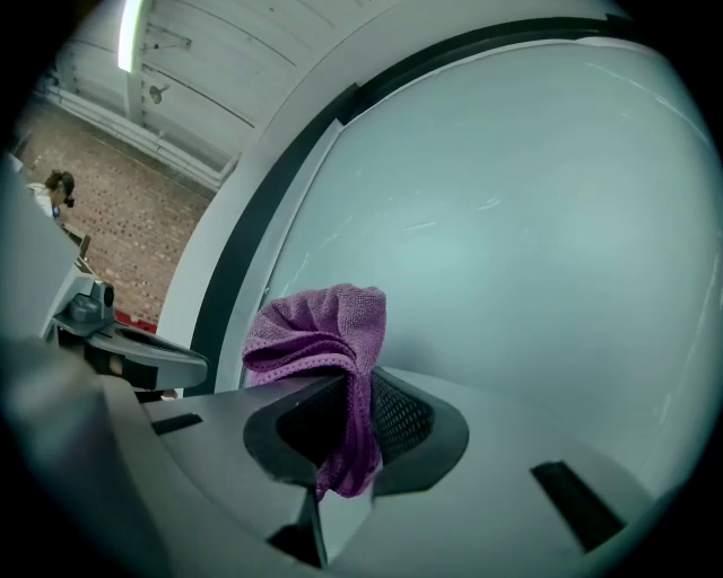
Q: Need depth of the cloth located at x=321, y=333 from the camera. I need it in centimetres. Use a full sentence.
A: In this image, the depth of the cloth located at x=321, y=333 is roughly 10.1 cm.
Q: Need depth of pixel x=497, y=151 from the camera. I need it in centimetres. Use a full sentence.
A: In this image, the depth of pixel x=497, y=151 is roughly 11.2 cm.
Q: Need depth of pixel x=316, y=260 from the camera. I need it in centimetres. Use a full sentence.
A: In this image, the depth of pixel x=316, y=260 is roughly 24.4 cm.
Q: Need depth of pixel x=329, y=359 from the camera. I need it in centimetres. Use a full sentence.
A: In this image, the depth of pixel x=329, y=359 is roughly 9.5 cm.
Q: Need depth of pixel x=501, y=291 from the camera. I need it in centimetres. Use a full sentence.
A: In this image, the depth of pixel x=501, y=291 is roughly 8.7 cm.
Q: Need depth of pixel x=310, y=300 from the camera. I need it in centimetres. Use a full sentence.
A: In this image, the depth of pixel x=310, y=300 is roughly 11.1 cm.
